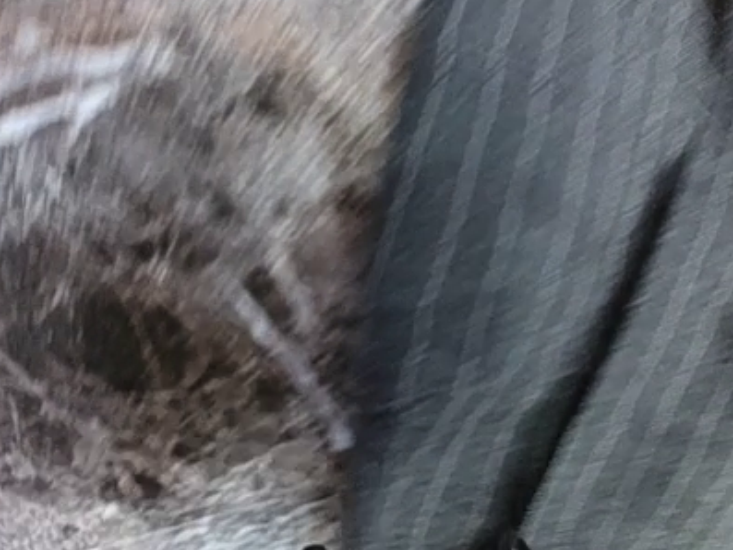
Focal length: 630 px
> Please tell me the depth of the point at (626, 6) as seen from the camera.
14.0 cm
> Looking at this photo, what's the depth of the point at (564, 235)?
14.0 cm
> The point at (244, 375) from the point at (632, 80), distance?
11.4 cm
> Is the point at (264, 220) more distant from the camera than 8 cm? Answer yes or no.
Yes
